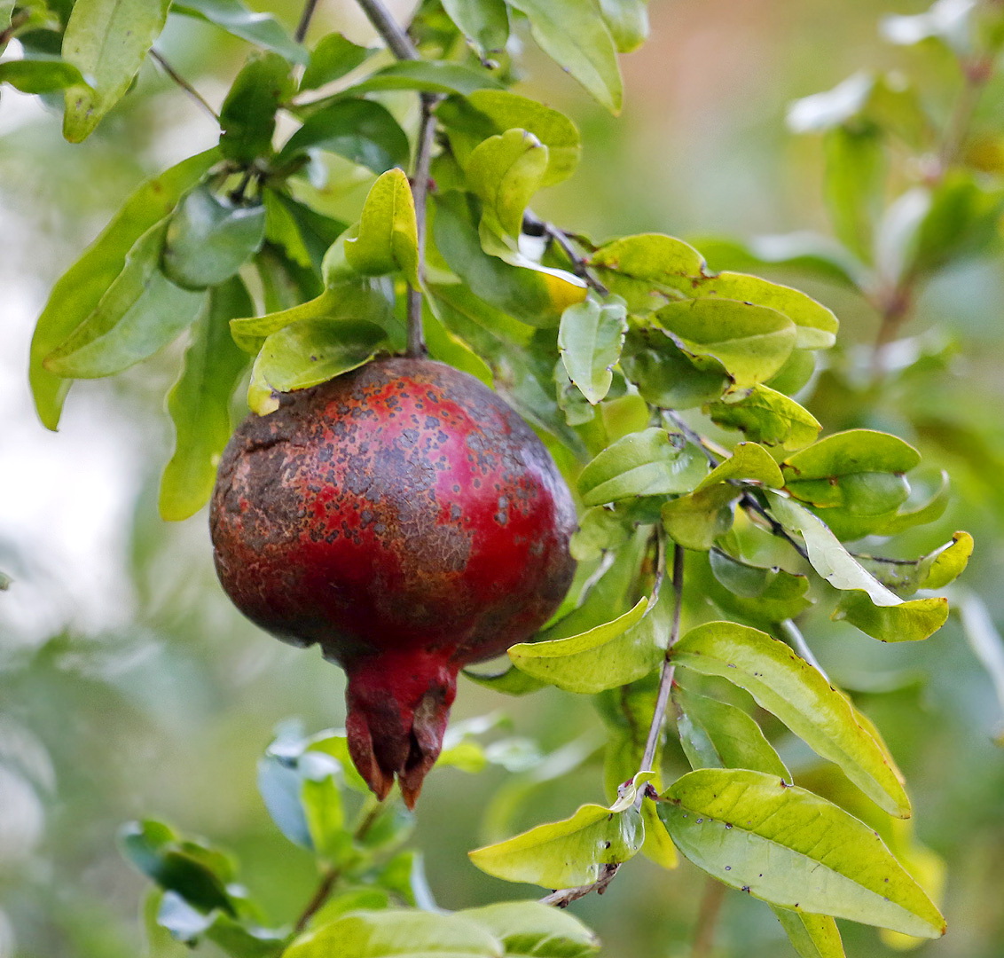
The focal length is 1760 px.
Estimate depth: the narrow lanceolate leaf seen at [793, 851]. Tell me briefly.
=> 0.287 m or so.
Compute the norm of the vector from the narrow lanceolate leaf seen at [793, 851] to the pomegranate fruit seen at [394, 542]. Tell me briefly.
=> Looks like 0.085 m.
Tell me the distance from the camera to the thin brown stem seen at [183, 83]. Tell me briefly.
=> It's 0.373 m away.
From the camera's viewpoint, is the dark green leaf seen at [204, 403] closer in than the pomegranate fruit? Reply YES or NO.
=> NO
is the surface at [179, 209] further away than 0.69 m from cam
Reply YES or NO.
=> NO
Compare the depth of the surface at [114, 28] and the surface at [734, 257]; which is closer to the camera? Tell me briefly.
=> That's the surface at [114, 28].
